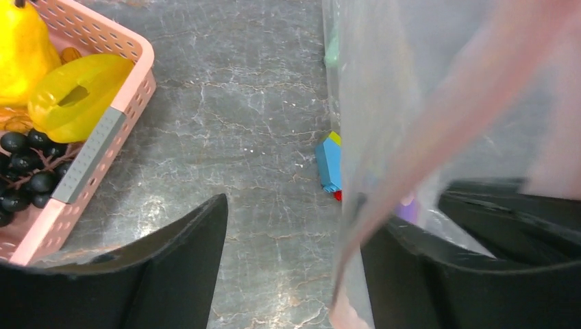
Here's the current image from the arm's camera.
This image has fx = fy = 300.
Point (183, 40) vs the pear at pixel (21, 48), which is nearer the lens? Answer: The pear at pixel (21, 48)
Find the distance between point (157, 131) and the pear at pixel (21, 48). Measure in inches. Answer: Approx. 4.9 inches
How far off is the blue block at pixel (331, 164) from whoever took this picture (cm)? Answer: Approx. 33.4 centimetres
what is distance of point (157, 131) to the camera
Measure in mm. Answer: Approx. 316 millimetres
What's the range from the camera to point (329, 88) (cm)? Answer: Approx. 37.5 centimetres
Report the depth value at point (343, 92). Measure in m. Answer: Approx. 0.378 metres
